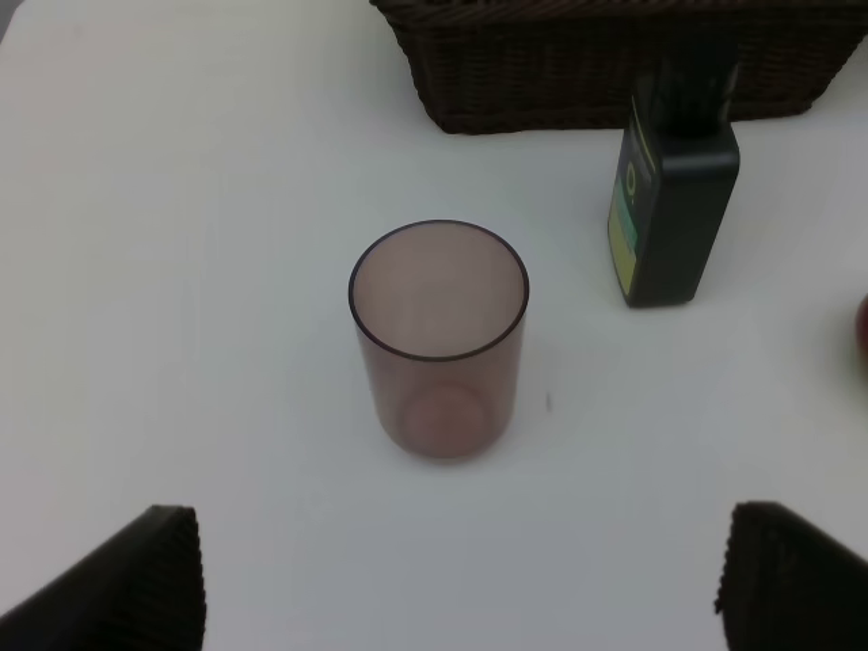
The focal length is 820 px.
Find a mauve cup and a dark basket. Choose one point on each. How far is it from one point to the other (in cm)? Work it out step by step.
Mauve cup: pixel (438, 288), depth ≈ 36.2 cm
Dark basket: pixel (498, 67), depth ≈ 47.3 cm
Difference in the image plane ≈ 13.6 cm
Depth difference = 47.3 − 36.2 = 11.1 cm
Total distance = √(difference in the image plane² + depth difference²) = √(13.6² + 11.1²) = 17.6 cm
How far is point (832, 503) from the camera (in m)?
0.38
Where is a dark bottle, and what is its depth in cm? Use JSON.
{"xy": [680, 162], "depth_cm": 35.7}
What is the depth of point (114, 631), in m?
0.09
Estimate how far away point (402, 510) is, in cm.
37.4
